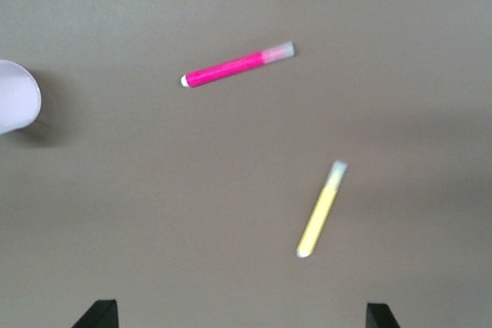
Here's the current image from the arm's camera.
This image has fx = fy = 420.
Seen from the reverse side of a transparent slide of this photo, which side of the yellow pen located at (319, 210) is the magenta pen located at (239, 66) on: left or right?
Right.
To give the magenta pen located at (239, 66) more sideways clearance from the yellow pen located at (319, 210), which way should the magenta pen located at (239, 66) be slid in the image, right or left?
Left.
